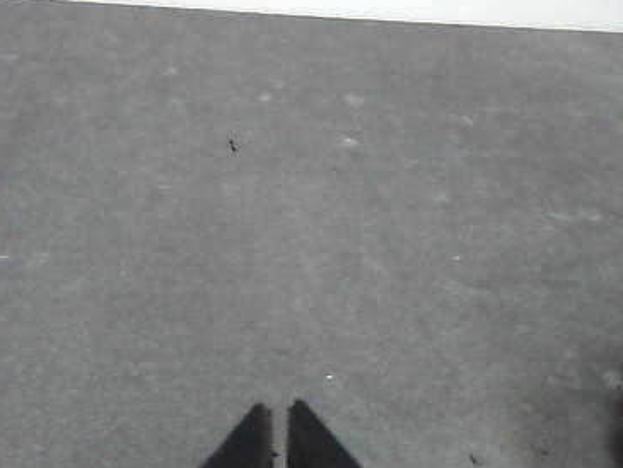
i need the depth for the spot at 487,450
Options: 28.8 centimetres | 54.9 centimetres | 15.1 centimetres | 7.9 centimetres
28.8 centimetres
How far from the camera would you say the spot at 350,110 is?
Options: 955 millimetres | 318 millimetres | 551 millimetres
551 millimetres
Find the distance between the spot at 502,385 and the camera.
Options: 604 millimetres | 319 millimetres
319 millimetres
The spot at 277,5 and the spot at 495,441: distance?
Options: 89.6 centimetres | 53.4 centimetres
53.4 centimetres
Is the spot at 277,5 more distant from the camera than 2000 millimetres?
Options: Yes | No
No
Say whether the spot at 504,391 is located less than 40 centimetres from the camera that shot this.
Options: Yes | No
Yes
